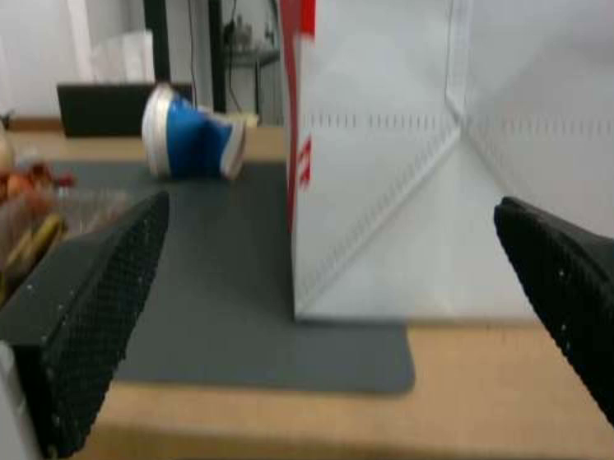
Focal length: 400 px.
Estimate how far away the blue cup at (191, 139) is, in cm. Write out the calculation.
Real size: about 12.9 cm
Edges: (142, 123), (245, 158)
Size in pixels = sqrt((245 - 142)^2 + (158 - 123)^2) = 109 px
Distance = focal length * real size / size in pixels = 400 * 12.9 / 109 = 47.3 cm
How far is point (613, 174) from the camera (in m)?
0.213
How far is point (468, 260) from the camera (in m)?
0.229
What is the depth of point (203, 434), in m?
0.179
